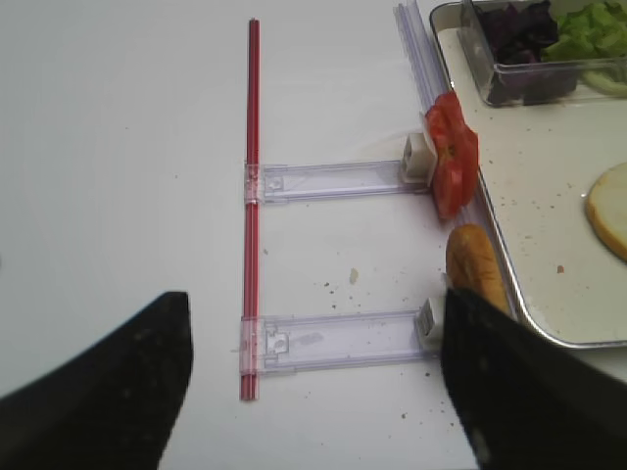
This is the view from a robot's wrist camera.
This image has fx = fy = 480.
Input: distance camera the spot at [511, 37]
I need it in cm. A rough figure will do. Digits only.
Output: 47
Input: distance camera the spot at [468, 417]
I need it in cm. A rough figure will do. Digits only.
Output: 11
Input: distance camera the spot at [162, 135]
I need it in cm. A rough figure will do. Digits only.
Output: 44
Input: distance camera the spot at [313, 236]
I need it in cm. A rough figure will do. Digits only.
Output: 38
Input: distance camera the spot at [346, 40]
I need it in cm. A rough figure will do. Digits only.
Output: 51
